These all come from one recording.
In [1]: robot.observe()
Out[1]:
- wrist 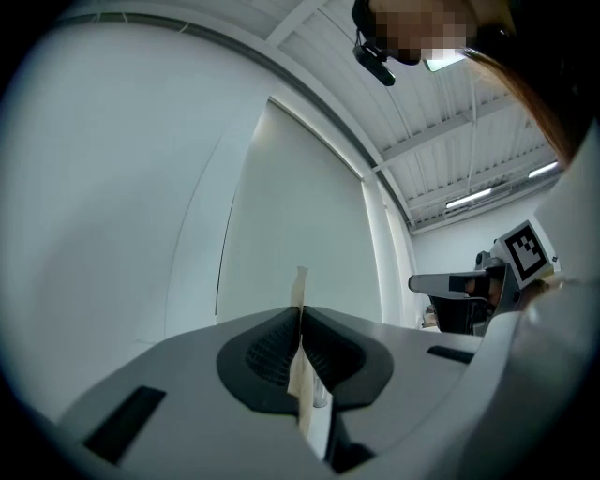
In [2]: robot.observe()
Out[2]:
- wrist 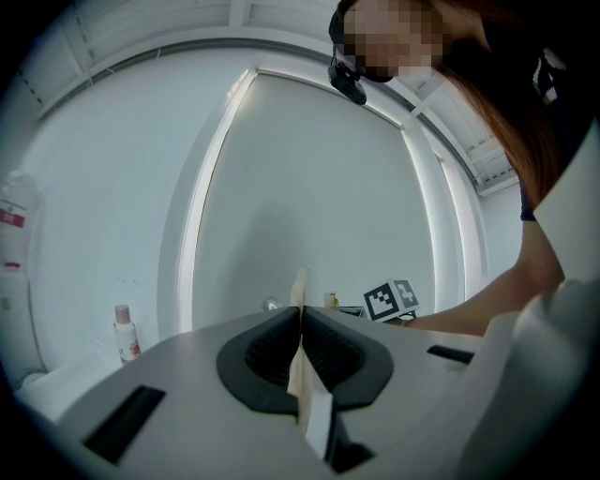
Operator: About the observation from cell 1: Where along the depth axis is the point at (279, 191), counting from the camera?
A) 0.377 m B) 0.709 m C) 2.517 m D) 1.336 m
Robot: B
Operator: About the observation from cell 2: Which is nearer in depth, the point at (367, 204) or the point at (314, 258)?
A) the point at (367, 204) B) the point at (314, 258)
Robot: B
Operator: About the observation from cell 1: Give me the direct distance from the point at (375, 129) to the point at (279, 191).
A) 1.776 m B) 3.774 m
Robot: A
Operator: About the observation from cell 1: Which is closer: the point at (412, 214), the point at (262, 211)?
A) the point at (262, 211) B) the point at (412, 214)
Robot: A
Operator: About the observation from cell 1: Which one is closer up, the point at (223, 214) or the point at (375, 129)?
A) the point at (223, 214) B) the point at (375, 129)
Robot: A
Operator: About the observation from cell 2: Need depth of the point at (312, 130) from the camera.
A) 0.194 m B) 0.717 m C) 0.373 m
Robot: B
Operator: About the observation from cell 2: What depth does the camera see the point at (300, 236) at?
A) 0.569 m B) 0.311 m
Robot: A
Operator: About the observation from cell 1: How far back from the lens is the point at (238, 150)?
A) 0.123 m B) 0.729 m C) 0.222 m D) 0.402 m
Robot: D
